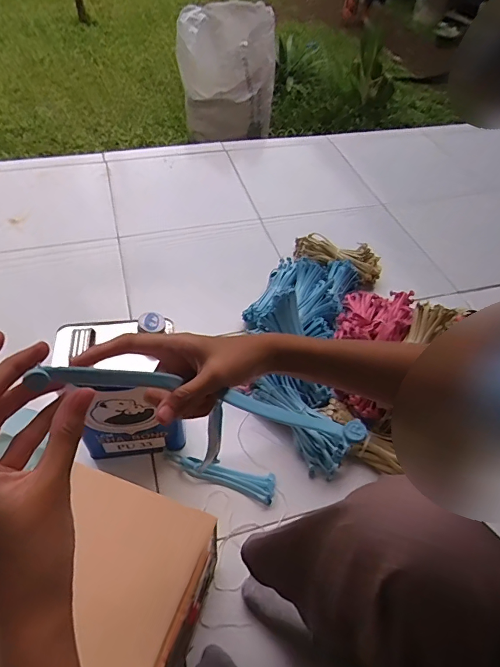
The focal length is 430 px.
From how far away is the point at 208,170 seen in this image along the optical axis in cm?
131.6

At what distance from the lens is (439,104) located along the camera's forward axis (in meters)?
2.381

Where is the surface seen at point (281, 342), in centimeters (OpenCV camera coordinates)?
(2.7, 0.8, 36.0)

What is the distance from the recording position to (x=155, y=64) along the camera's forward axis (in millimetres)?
2378

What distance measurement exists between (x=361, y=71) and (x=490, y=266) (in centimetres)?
114.1

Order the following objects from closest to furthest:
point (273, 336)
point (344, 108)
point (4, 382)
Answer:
point (4, 382) < point (273, 336) < point (344, 108)

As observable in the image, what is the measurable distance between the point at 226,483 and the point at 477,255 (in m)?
1.218

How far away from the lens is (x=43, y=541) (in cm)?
20.4

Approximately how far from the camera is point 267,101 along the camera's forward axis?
5.633 ft

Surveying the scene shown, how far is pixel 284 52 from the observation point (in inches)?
86.02

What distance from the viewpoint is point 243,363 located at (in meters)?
0.328

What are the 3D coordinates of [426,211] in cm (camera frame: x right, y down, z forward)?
(52.7, -36.5, 128.1)

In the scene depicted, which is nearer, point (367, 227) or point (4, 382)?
point (4, 382)

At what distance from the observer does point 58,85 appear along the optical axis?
2.093 metres

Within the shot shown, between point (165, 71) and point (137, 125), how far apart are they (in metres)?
0.550

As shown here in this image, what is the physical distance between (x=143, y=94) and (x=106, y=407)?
6.699ft

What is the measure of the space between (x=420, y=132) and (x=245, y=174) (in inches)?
25.01

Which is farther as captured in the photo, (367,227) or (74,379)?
(367,227)

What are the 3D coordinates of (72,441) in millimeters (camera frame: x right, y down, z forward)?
(-91, 56, 220)

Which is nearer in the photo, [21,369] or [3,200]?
[21,369]

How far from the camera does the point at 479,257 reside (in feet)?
4.815

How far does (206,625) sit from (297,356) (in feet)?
1.538

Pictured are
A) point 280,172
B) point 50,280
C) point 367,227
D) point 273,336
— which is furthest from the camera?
point 280,172
